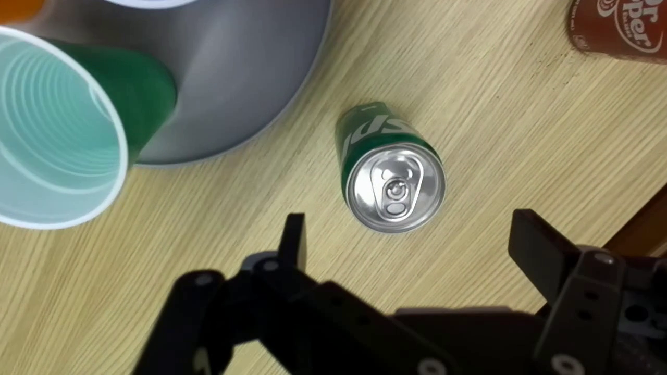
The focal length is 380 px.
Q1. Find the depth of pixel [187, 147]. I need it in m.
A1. I'd say 0.293 meters.

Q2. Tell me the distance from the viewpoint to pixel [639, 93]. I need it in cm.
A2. About 29.5 centimeters.

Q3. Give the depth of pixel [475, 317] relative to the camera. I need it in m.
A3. Its depth is about 0.097 meters.

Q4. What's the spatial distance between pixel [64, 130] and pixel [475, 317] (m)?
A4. Roughly 0.237 meters.

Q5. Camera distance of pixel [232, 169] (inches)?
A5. The depth is 12.2 inches.

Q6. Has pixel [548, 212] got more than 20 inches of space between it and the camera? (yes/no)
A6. no

